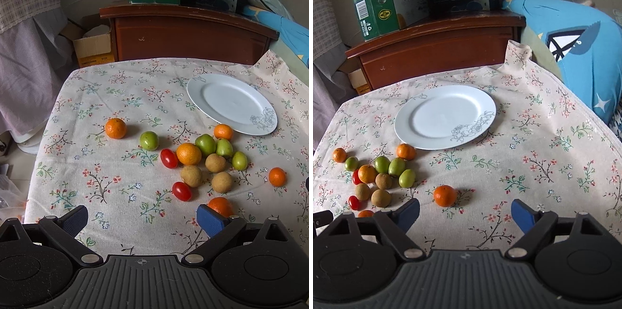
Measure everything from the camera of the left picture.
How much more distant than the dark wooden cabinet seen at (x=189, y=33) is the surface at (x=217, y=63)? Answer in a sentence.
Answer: The surface at (x=217, y=63) is farther by 72 mm.
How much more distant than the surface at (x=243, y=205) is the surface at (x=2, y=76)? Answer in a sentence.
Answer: The surface at (x=2, y=76) is farther by 148 mm.
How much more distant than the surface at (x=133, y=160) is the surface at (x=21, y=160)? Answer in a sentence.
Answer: The surface at (x=21, y=160) is farther by 377 mm.
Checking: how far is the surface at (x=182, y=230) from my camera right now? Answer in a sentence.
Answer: It's 191 mm away.
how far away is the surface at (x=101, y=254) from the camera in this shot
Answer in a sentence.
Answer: It's about 169 mm away.
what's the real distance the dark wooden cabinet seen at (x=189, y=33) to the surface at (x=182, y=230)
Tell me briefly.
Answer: 445 mm
